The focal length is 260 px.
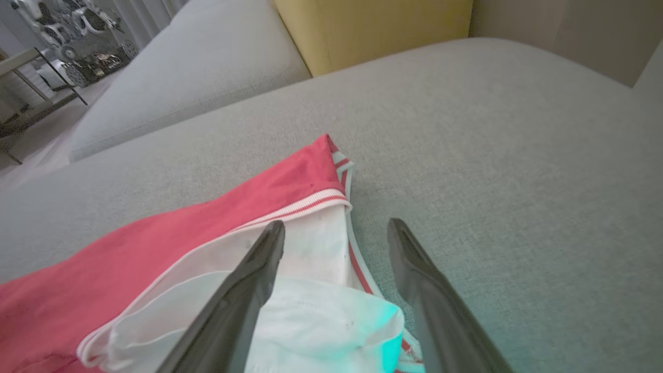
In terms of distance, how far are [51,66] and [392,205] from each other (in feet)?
11.967

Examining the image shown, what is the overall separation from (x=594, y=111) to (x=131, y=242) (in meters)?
0.375

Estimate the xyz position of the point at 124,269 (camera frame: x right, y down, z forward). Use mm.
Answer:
(-135, 41, 162)

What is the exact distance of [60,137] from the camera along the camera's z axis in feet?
5.178

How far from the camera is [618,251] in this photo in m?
0.134

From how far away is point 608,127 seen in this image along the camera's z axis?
189 millimetres

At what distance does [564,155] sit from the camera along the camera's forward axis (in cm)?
17.8

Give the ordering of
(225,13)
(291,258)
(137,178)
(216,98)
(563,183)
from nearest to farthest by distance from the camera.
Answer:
(291,258)
(563,183)
(137,178)
(216,98)
(225,13)

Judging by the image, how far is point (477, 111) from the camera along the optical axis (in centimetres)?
22.8

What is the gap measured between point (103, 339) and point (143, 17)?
3.851m

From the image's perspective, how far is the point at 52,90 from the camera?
96.51 inches

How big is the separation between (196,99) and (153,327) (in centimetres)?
50.6

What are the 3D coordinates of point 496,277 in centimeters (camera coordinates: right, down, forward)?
(9.0, 3.9, 13.9)

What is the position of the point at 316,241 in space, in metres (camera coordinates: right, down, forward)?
(-0.009, 0.019, 0.142)

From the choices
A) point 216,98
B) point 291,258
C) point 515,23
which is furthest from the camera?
point 216,98

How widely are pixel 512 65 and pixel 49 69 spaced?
12.661 ft

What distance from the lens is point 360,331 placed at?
11.3cm

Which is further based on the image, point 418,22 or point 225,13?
point 225,13

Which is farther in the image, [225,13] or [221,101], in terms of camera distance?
[225,13]

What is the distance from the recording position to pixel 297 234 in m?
0.144

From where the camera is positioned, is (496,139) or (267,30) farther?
(267,30)

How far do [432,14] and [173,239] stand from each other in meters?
0.522

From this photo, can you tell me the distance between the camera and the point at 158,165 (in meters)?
0.272
